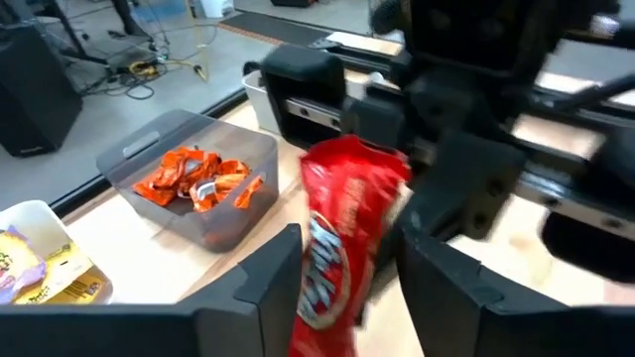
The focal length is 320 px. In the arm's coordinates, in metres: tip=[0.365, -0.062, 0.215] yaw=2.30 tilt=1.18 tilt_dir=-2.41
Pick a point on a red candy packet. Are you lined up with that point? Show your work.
Red candy packet: pixel (349, 233)
Spot straight below the gripper: (350, 237)
Gap right in the image ≈ -0.001 m
Gap up in the image ≈ -0.006 m
Image right, in the arm's axes = (cos(yaw), sin(yaw)) = (cos(2.30), sin(2.30)) = (-0.666, 0.746)
Image up, in the arm's axes = (-sin(yaw), cos(yaw)) = (-0.746, -0.666)
Move = gap right * image right + gap up * image up = -0.001 * (-0.666, 0.746) + (-0.006) * (-0.746, -0.666) = (0.005, 0.003) m
New position = tip + move = (0.365, -0.062) + (0.005, 0.003) = (0.370, -0.059) m
Length of the move = sqrt(0.005^2 + 0.003^2) = 0.006 m
Lined up (within 0.02 m)? 0.006 < 0.02, so yes
